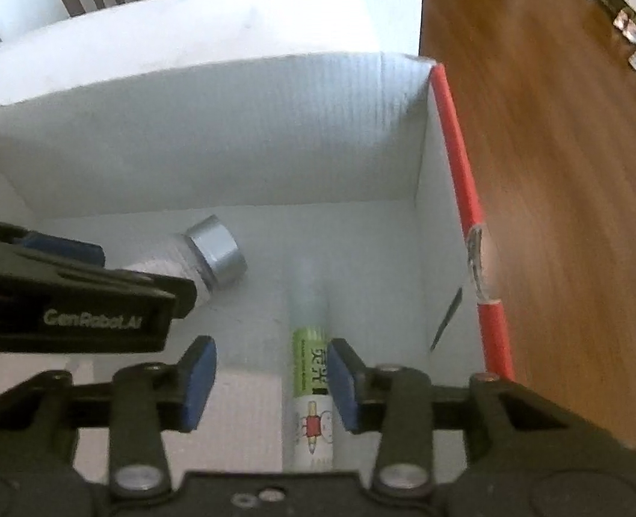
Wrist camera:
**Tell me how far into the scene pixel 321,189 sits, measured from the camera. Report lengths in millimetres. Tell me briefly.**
The z-distance from the camera to pixel 321,189 is 272 mm.

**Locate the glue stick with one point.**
311,375

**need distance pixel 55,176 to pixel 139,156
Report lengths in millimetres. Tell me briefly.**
Pixel 55,176 and pixel 139,156 sit about 66 mm from each other.

